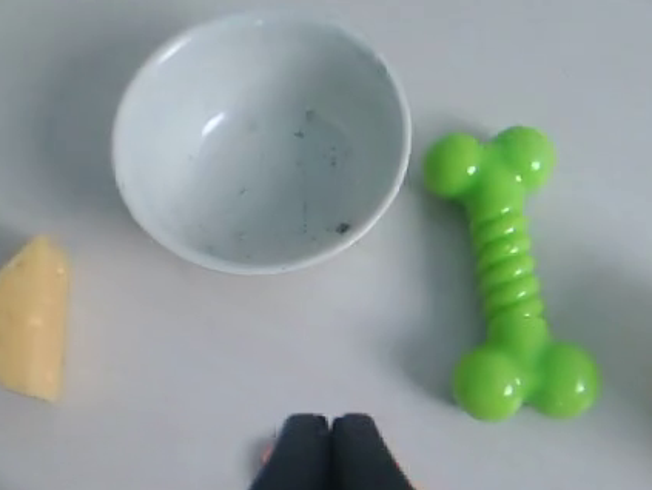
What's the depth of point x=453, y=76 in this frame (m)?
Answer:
0.395 metres.
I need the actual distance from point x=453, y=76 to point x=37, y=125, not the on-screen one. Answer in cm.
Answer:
I'd say 21.5 centimetres.
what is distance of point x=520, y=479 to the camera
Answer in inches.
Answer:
It's 12.6 inches away.
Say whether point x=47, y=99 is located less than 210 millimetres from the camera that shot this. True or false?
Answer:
false
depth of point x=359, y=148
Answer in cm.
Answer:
I'd say 35.0 centimetres.
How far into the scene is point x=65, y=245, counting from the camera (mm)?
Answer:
Close to 367 millimetres.
